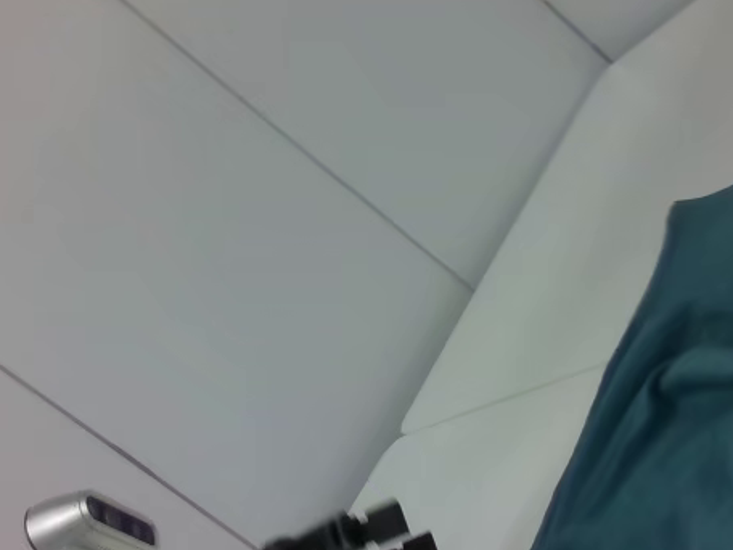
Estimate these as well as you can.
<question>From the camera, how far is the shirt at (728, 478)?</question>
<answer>491 mm</answer>
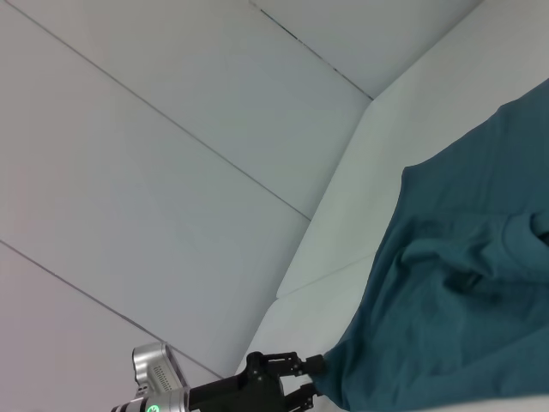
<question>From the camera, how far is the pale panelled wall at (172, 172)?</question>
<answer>1058 mm</answer>
